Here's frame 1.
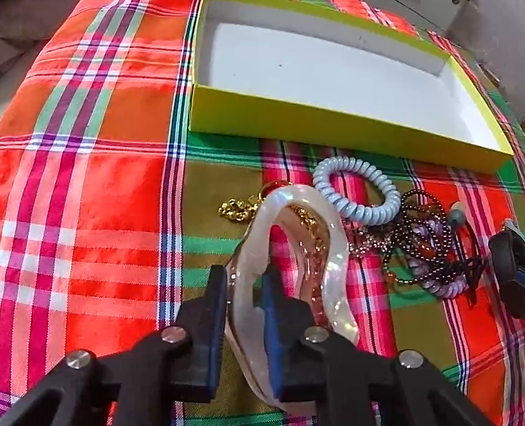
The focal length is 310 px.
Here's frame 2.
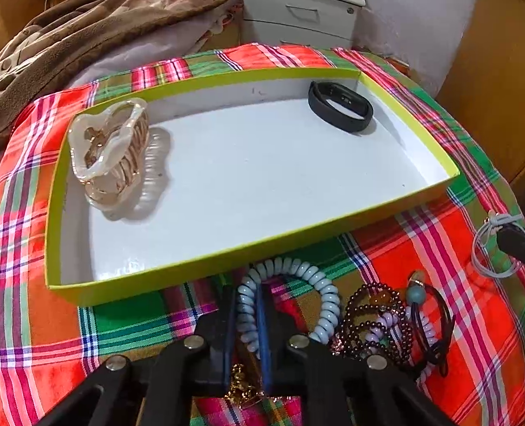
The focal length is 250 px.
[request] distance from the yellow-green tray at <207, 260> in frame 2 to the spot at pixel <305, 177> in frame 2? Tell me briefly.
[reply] Straight line: 0.097 m.
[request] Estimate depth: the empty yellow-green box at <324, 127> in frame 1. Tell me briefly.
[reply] Maybe 0.179 m.
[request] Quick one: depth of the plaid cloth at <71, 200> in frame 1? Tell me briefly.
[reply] Estimated at 0.133 m.
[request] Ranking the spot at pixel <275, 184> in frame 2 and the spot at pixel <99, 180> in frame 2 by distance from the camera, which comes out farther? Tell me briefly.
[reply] Probably the spot at pixel <275, 184> in frame 2.
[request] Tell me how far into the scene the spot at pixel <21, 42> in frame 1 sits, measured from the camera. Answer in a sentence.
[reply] Its depth is about 0.275 m.
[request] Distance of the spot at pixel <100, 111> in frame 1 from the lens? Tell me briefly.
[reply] Looks like 0.163 m.
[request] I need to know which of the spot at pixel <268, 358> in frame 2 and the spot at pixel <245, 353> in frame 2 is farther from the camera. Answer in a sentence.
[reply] The spot at pixel <245, 353> in frame 2 is the more distant one.
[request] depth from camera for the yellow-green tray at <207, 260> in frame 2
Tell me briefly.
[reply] Depth: 0.105 m.
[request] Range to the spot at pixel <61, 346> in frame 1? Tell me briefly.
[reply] 0.103 m from the camera.
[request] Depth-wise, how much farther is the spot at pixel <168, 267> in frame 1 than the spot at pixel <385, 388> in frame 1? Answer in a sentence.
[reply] It's 0.068 m farther away.
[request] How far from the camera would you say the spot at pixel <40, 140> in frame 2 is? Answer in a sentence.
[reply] The depth is 0.167 m.
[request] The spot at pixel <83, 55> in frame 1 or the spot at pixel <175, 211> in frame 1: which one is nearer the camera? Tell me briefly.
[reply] Going with the spot at pixel <175, 211> in frame 1.
